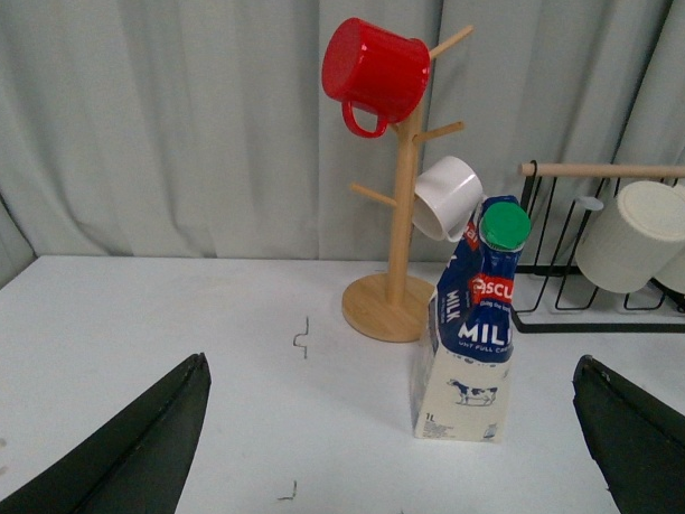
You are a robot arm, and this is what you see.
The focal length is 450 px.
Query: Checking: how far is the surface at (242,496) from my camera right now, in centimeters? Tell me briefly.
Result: From the viewpoint of this photo, the surface at (242,496) is 33.6 cm away.
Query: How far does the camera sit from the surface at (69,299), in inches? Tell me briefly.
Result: The camera sees the surface at (69,299) at a depth of 21.7 in.
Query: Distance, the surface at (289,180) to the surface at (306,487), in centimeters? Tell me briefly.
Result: The surface at (289,180) and the surface at (306,487) are 34.5 cm apart.
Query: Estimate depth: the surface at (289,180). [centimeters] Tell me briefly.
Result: From the lens, the surface at (289,180) is about 55.1 cm away.
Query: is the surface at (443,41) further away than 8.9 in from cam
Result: Yes
